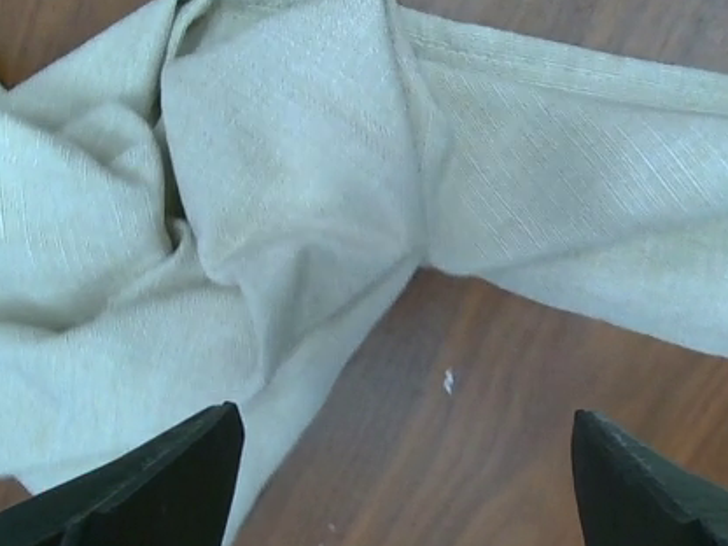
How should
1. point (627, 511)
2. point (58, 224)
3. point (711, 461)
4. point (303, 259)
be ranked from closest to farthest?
1. point (627, 511)
2. point (303, 259)
3. point (58, 224)
4. point (711, 461)

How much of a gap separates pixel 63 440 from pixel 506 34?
17.3 centimetres

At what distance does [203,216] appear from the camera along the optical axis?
0.183 m

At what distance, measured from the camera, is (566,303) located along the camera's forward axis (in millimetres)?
215

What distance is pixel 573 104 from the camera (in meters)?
0.185

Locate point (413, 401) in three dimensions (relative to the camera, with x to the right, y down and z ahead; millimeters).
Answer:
(18, 45, 234)

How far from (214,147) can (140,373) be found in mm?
64

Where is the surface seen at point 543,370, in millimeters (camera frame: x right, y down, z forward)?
(61, 33, 226)

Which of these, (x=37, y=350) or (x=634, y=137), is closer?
(x=634, y=137)

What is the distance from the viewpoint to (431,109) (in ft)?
0.588

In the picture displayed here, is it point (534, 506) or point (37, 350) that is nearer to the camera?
point (37, 350)

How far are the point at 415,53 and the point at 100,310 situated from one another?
0.117 metres

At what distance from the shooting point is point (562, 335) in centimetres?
22.2

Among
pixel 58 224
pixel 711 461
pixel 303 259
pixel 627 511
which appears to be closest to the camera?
pixel 627 511

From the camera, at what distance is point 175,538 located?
113 mm

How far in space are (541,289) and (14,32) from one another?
0.178 metres

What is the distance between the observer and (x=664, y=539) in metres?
0.083

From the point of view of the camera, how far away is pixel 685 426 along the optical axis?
22.4cm

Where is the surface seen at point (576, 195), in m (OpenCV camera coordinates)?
(0.059, -0.021, 0.184)

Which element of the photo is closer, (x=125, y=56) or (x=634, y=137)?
(x=634, y=137)

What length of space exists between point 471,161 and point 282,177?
52 mm

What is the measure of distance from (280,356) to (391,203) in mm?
48

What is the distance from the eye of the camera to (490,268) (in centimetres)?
19.4
